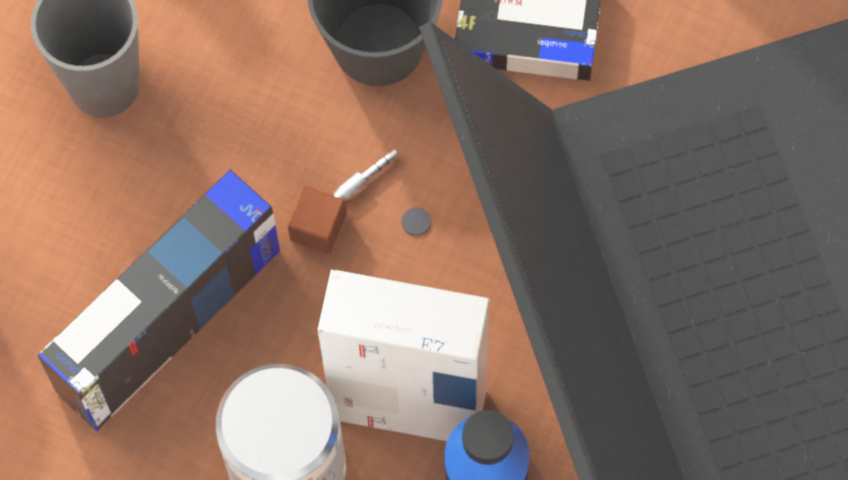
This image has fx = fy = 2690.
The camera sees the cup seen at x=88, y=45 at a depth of 1.8 m.
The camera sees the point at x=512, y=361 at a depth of 1.7 m.
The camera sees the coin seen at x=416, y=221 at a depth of 1.8 m.
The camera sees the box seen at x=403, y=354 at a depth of 1.6 m.
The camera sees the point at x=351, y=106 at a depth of 1.8 m.
